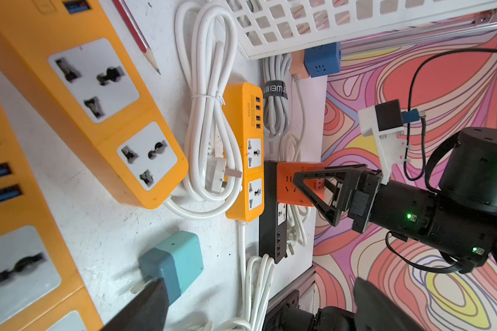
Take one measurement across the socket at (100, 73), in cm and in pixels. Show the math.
Actual size: about 3.3 cm
Edges: (70, 92), (120, 61)
Size in pixels = sqrt((120 - 70)^2 + (92 - 61)^2) = 59 px
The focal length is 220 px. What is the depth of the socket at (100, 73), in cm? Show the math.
Depth = focal length * actual size / size in pixels = 220 * 3.3 / 59 = 12.3 cm
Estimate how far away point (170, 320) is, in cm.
20.8
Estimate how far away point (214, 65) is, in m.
0.207
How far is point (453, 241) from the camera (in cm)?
22.8
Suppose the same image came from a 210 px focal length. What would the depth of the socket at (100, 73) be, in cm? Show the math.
Depth = focal length * actual size / size in pixels = 210 * 3.3 / 59 = 11.7 cm
